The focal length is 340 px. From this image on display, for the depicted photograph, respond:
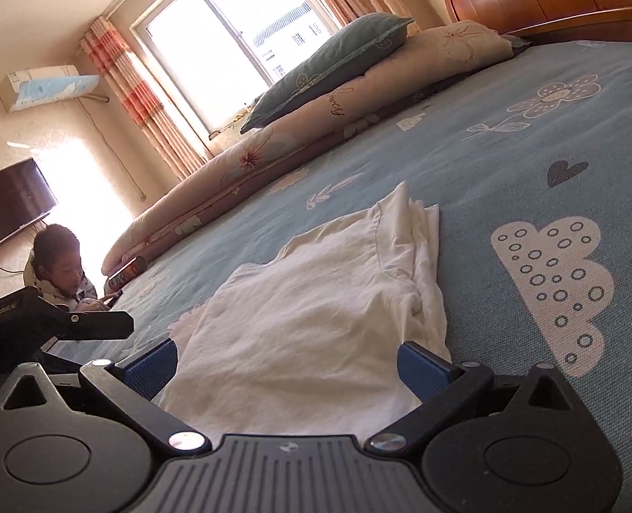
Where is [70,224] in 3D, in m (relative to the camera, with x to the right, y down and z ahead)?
(-1.694, -0.234, 1.928)

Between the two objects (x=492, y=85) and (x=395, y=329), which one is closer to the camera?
(x=395, y=329)

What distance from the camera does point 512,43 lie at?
2.544ft

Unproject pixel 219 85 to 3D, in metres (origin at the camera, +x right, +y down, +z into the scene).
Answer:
(-0.800, -1.476, 2.598)

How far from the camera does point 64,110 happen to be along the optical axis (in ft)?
7.07

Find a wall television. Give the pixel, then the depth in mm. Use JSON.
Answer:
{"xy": [2, 205], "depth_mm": 1379}

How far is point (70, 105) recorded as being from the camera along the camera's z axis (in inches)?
87.93

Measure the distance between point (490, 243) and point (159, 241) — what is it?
133.8 cm

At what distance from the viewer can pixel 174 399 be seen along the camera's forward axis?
23.4cm

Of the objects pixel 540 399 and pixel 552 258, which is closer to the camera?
pixel 540 399

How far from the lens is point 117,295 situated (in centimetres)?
106.8

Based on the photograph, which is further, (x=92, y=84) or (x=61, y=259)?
(x=92, y=84)

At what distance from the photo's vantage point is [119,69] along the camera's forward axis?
2.36 metres

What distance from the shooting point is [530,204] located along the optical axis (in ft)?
0.72

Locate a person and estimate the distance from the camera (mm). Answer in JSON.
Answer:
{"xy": [62, 270], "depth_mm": 1011}

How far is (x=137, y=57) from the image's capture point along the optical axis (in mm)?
2416

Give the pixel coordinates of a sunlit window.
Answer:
(227, 36)

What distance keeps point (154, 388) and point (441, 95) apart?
94.0cm

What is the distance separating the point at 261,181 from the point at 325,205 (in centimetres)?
65.6

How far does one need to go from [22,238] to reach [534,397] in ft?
7.75
